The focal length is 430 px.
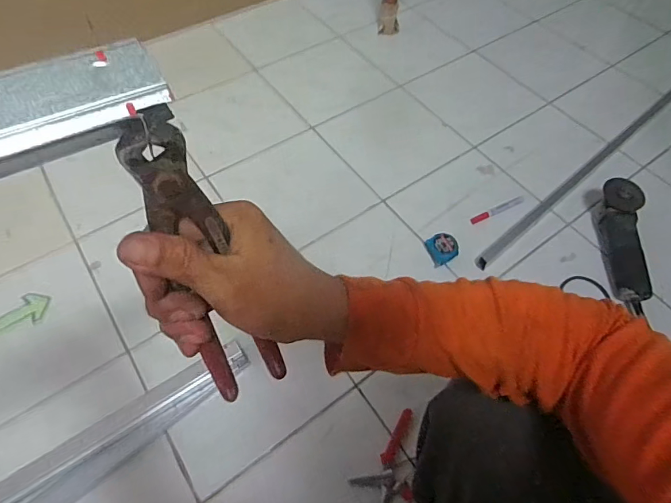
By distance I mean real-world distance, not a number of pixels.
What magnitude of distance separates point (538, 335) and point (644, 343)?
0.068 metres

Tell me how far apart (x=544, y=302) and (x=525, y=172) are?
3.391 ft

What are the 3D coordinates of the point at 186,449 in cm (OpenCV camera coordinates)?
(-23.6, 31.6, 72.1)

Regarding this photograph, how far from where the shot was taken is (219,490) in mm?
693

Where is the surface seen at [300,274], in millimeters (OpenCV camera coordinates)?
(-21, 13, 265)

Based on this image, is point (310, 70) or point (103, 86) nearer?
point (103, 86)

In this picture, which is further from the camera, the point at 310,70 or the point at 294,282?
the point at 310,70

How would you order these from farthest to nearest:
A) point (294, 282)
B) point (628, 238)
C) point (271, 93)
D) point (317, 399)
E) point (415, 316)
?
point (271, 93), point (628, 238), point (317, 399), point (415, 316), point (294, 282)

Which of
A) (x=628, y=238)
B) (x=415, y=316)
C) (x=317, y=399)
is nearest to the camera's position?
(x=415, y=316)

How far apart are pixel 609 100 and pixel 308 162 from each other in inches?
31.97

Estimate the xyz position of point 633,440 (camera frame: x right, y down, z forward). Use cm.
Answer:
(17.1, 10.8, 24.0)

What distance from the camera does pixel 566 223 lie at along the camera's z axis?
3.044 feet

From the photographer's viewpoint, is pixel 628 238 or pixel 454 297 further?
pixel 628 238

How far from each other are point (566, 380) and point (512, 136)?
1.063m

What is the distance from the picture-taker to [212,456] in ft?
2.349

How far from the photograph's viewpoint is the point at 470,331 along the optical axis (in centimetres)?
29.9

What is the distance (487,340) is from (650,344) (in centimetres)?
10.9

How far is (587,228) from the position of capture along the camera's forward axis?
35.52 inches

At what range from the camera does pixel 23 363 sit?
0.839 metres

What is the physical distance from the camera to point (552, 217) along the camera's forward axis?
936 millimetres

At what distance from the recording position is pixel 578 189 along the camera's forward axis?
954mm

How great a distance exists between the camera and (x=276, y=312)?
25.7cm

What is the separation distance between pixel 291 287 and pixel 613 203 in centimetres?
85.2
